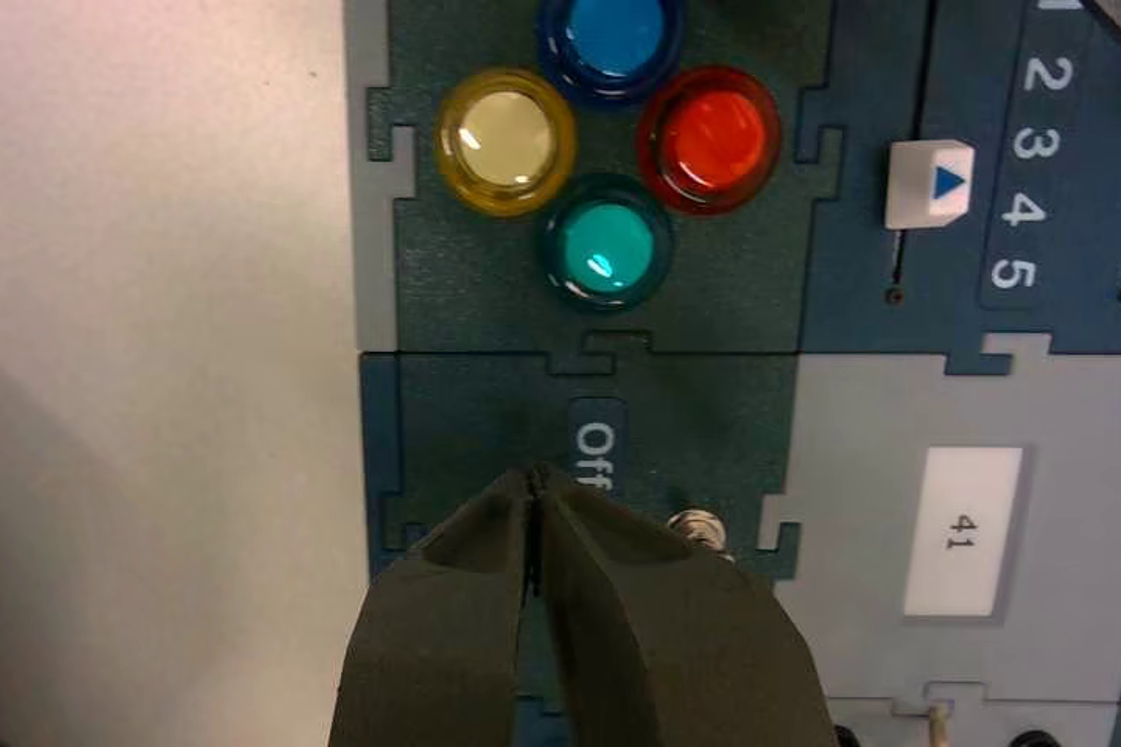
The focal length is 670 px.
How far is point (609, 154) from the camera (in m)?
0.156
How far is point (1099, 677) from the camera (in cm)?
18.3
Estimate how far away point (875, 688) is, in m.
0.185
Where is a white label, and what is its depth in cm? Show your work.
Location: (967, 490)
Edges: (915, 524), (1006, 538)
Apparent span = √((1006 − 915)² + (538 − 524)²) = 92 px
Actual span ≈ 2.5 cm
Depth = focal length × actual span ÷ apparent span = 670 × 2.5 ÷ 92 = 18.2 cm
